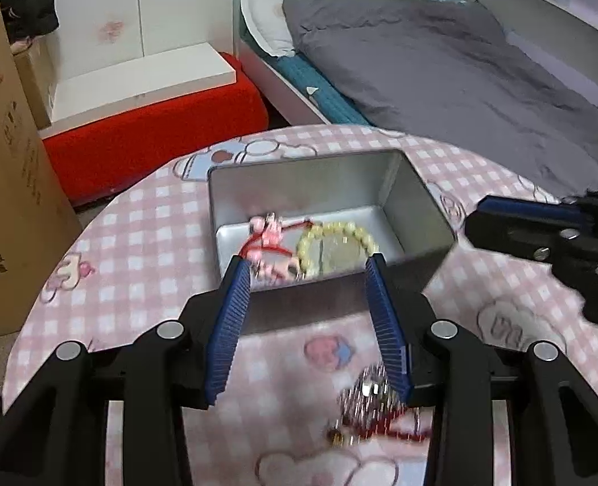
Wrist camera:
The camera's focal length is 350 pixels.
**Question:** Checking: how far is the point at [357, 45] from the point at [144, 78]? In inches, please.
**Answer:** 27.8

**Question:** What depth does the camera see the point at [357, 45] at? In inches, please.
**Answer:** 37.3

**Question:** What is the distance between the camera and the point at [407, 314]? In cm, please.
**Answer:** 8.6

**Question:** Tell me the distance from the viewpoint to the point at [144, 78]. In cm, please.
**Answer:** 99.0

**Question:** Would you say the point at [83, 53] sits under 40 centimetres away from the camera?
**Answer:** no

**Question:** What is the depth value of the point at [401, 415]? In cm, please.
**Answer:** 19.8

